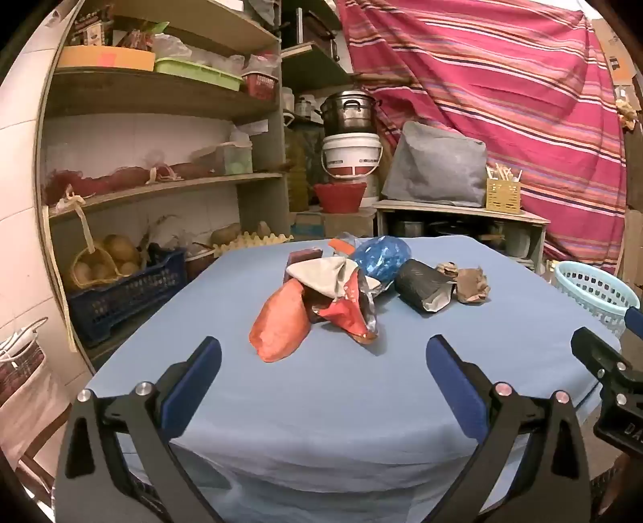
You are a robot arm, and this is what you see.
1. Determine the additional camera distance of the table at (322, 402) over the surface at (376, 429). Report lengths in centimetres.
3 centimetres.
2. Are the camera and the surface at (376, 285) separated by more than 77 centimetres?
No.
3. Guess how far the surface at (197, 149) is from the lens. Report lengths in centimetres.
80 centimetres.
